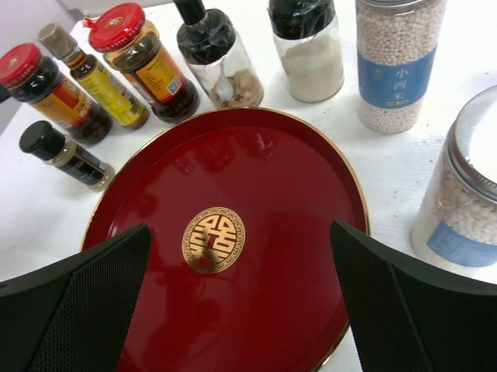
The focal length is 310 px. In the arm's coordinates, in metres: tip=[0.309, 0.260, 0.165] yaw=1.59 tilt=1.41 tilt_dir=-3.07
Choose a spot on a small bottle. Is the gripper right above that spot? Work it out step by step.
Small bottle: pixel (42, 141)
Spot straight below the gripper: (301, 287)
Gap right in the image ~ -0.239 m
Gap up in the image ~ 0.149 m
Image right, in the arm's axes = (cos(yaw), sin(yaw)) = (cos(1.59), sin(1.59)) = (-0.019, 1.000)
Image up, in the arm's axes = (-sin(yaw), cos(yaw)) = (-1.000, -0.019)
Move = gap right * image right + gap up * image up = -0.239 * (-0.019, 1.000) + 0.149 * (-1.000, -0.019) = (-0.144, -0.242) m
Target = tip + move = (0.309, 0.260) + (-0.144, -0.242) = (0.165, 0.018) m
Length of the move = sqrt((-0.144)**2 + (-0.242)**2) = 0.282 m
Lined up (within 0.02 m)? 0.282 >= 0.02, so no
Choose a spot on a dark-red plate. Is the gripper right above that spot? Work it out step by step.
Dark-red plate: pixel (241, 190)
Spot straight below the gripper: (301, 287)
Gap right in the image ~ -0.054 m
Gap up in the image ~ 0.106 m
Image right, in the arm's axes = (cos(yaw), sin(yaw)) = (cos(1.59), sin(1.59)) = (-0.019, 1.000)
Image up, in the arm's axes = (-sin(yaw), cos(yaw)) = (-1.000, -0.019)
Move = gap right * image right + gap up * image up = -0.054 * (-0.019, 1.000) + 0.106 * (-1.000, -0.019) = (-0.105, -0.056) m
Target = tip + move = (0.309, 0.260) + (-0.105, -0.056) = (0.204, 0.204) m
Length of the move = sqrt((-0.105)**2 + (-0.056)**2) = 0.119 m
Lined up (within 0.02 m)? 0.119 >= 0.02, so no
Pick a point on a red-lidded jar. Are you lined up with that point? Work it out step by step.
Red-lidded jar: pixel (32, 77)
Spot straight below the gripper: (301, 287)
Gap right in the image ~ -0.265 m
Gap up in the image ~ 0.234 m
Image right, in the arm's axes = (cos(yaw), sin(yaw)) = (cos(1.59), sin(1.59)) = (-0.019, 1.000)
Image up, in the arm's axes = (-sin(yaw), cos(yaw)) = (-1.000, -0.019)
Move = gap right * image right + gap up * image up = -0.265 * (-0.019, 1.000) + 0.234 * (-1.000, -0.019) = (-0.229, -0.269) m
Target = tip + move = (0.309, 0.260) + (-0.229, -0.269) = (0.080, -0.009) m
Length of the move = sqrt((-0.229)**2 + (-0.269)**2) = 0.353 m
Lined up (within 0.02 m)? 0.353 >= 0.02, so no
